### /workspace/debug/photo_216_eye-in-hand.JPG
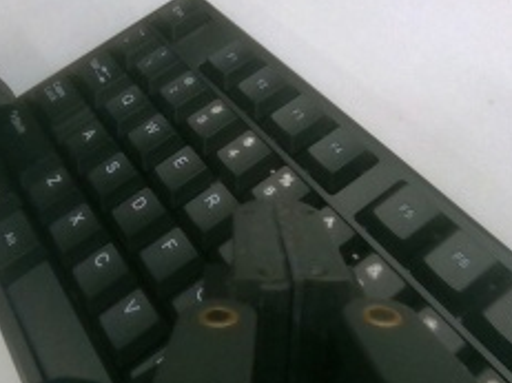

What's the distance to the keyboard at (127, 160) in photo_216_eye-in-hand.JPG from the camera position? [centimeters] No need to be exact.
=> 16 centimeters.
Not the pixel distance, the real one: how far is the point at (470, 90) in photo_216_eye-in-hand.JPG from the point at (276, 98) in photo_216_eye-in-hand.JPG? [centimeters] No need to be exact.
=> 8 centimeters.
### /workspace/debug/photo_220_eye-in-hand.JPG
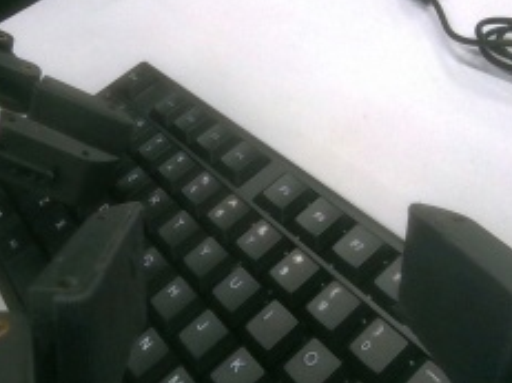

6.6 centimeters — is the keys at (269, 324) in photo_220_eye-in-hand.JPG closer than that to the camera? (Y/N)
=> N.
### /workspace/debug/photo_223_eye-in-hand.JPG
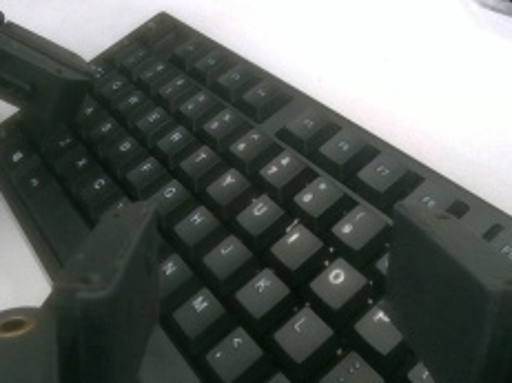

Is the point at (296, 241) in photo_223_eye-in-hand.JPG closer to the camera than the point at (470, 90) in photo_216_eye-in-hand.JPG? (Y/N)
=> Y.
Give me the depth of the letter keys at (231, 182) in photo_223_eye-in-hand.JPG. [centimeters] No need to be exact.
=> 18 centimeters.
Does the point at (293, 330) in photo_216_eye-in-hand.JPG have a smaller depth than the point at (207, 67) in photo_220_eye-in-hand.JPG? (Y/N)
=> Y.
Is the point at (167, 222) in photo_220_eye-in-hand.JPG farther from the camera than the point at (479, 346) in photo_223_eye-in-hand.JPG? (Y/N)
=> Y.
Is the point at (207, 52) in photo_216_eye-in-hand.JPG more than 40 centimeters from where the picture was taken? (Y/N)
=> N.
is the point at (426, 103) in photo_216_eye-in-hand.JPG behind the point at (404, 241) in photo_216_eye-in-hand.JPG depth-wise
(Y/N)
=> Y.
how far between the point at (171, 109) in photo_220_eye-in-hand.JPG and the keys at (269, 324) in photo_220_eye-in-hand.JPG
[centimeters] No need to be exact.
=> 13 centimeters.
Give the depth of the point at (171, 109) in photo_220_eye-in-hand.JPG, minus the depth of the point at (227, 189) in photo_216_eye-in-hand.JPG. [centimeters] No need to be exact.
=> 9 centimeters.
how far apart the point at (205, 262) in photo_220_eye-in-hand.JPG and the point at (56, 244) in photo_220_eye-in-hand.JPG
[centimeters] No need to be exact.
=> 7 centimeters.
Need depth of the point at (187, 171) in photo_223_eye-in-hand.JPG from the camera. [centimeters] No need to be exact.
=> 19 centimeters.
